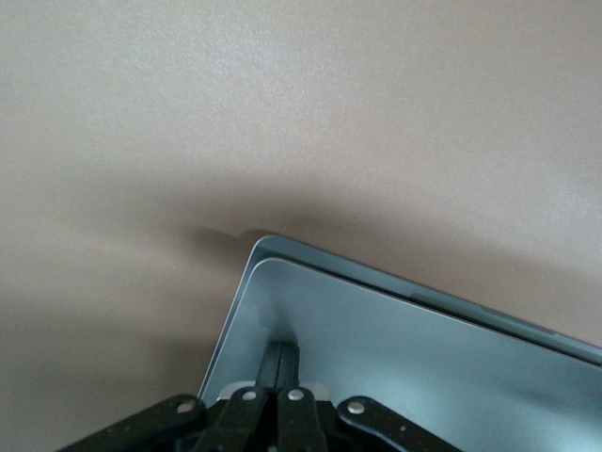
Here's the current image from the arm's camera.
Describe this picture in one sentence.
A black gripper is at the bottom edge, over a smooth grey flat object with a rounded corner that rests on a plain beige surface.
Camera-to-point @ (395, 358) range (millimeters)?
194 mm.
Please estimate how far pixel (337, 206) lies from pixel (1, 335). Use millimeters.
Best guess: 171 mm.
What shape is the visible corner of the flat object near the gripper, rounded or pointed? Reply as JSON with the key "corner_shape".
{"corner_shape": "rounded"}
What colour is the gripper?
Black
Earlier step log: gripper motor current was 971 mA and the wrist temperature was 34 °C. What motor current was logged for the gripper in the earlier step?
The logged gripper motor current was 971 mA.
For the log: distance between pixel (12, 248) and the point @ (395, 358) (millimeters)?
roughly 193 mm
